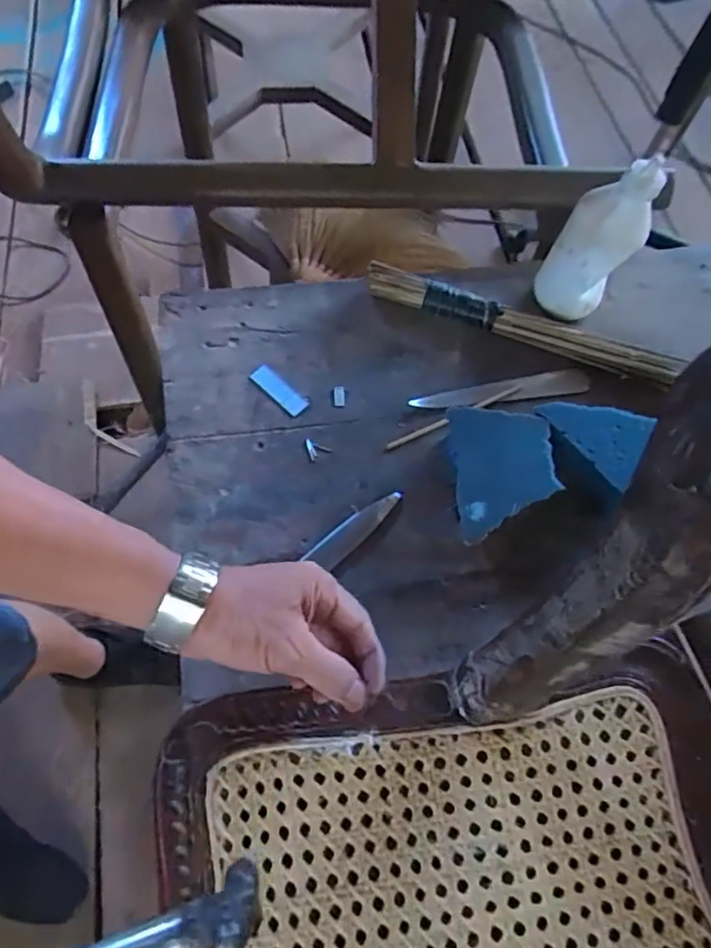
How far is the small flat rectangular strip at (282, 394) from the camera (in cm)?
57.3
